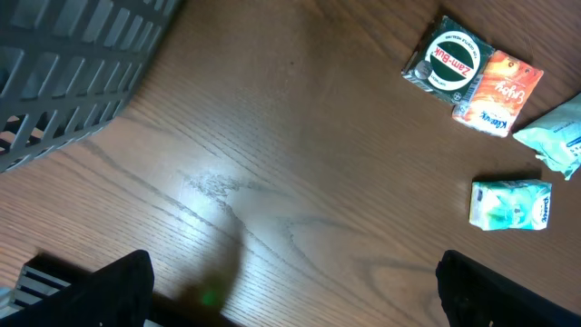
If the image centre were the origin and the x-axis pointed right, would the green Zam-Buk box at 450,55's x value be negative or positive? positive
If a hook dragged the green Zam-Buk box at 450,55 horizontally until it lined up with the picture's centre, would it move right or left? left
